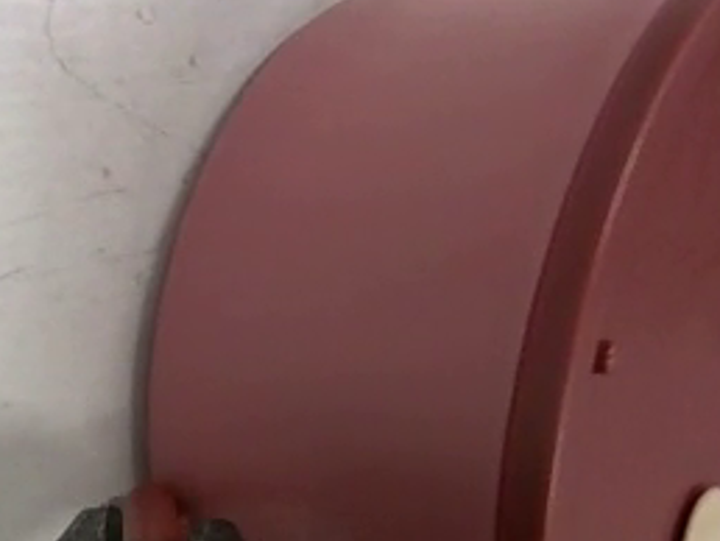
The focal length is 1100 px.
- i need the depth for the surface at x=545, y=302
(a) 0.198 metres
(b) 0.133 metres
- (b)
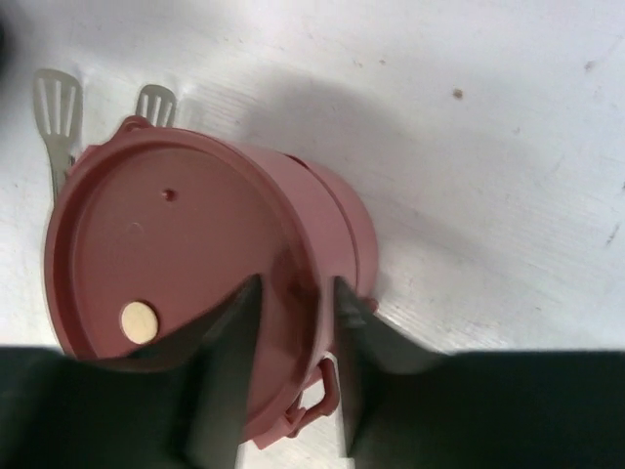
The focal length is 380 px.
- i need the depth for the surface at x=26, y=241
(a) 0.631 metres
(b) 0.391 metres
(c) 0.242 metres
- (b)
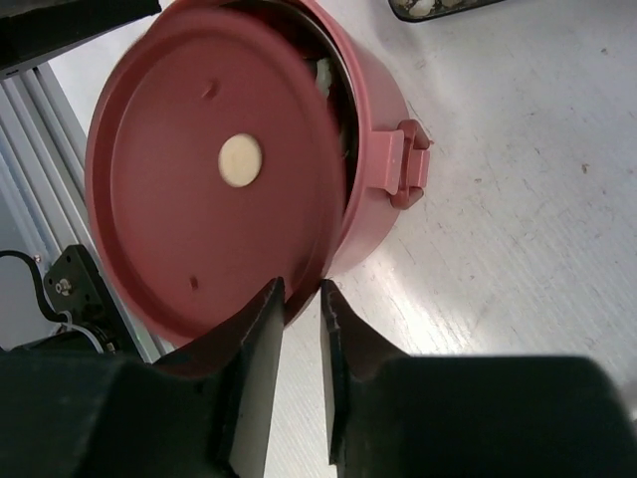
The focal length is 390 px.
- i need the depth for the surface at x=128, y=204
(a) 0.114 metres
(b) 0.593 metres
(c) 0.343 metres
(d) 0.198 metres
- (d)
